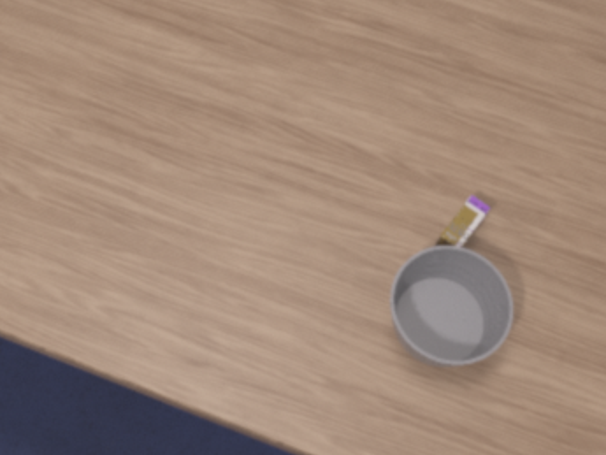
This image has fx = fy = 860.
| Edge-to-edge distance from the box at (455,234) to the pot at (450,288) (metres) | 0.012 m |
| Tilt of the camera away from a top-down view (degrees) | 22 degrees |
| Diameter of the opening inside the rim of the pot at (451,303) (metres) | 0.099 m |
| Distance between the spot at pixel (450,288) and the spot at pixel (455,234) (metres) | 0.052 m |
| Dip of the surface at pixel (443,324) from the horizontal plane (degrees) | 0 degrees |
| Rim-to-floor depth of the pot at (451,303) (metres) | 0.053 m |
